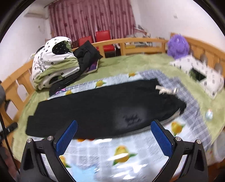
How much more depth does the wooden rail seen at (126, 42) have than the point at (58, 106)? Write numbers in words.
four hundred seventy-four millimetres
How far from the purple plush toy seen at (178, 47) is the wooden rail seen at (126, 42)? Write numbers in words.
six hundred eighty-seven millimetres
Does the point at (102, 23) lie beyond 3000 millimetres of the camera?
no
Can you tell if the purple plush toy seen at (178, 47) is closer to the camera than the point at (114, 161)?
no
